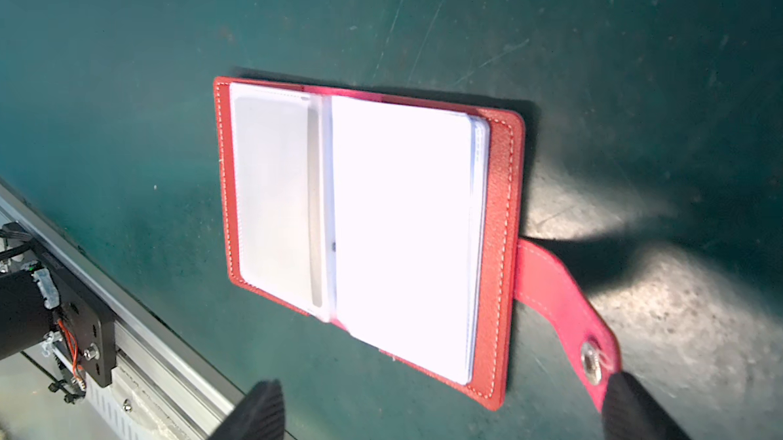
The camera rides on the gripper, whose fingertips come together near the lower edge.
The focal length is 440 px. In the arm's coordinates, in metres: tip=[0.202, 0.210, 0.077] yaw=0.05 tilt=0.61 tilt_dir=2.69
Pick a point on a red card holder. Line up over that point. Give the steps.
Red card holder: at (497, 272)
Where the gripper would land: (527, 294)
Gap right in the image: about -0.011 m
Gap up in the image: about 0.006 m
Image right, in the arm's axes = (cos(yaw), sin(yaw)) = (cos(0.05), sin(0.05)) = (0.999, 0.050)
Image up, in the arm's axes = (-sin(yaw), cos(yaw)) = (-0.050, 0.999)
Move = gap right * image right + gap up * image up = -0.011 * (0.999, 0.050) + 0.006 * (-0.050, 0.999) = (-0.011, 0.005) m
New position = tip + move = (0.202, 0.210) + (-0.011, 0.005) = (0.191, 0.215) m
Distance to move = sqrt((-0.011)^2 + 0.005^2) = 0.012 m
Lined up already (within 0.02 m)? 0.012 < 0.02, so yes
